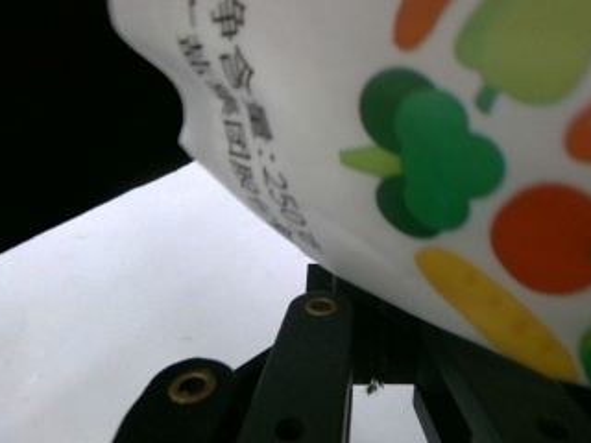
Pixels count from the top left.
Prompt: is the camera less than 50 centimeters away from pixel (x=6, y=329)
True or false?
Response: True

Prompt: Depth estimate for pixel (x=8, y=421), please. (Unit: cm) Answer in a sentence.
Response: Pixel (x=8, y=421) has a depth from the camera of 20 centimeters.

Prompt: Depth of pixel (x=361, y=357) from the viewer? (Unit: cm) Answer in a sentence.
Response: Relative to the camera, pixel (x=361, y=357) sits at a depth of 8 centimeters.

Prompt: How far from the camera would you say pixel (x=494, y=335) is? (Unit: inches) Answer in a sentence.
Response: The depth of pixel (x=494, y=335) is 2 inches.

